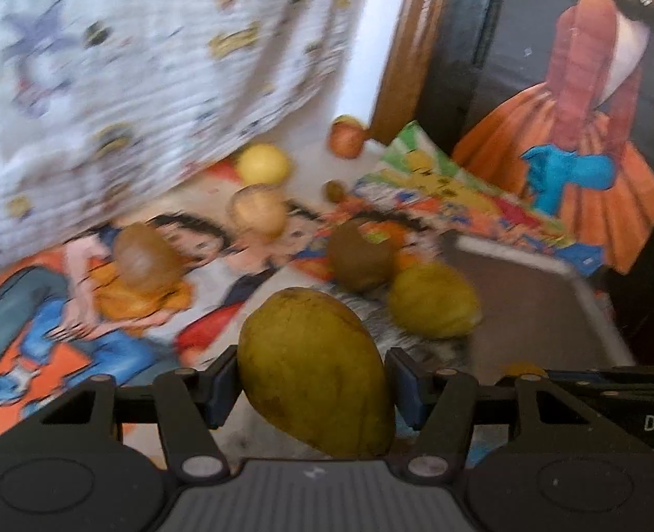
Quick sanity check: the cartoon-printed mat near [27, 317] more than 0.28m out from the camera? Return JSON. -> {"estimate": false}
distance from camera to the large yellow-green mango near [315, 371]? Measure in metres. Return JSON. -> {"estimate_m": 0.12}
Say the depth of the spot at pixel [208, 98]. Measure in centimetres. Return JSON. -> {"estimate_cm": 29}
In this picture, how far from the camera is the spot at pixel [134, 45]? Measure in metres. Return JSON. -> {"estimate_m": 0.19}
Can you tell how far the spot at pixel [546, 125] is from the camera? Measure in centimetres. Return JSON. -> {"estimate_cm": 75}
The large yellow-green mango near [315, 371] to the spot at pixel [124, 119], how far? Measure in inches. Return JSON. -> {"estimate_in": 8}
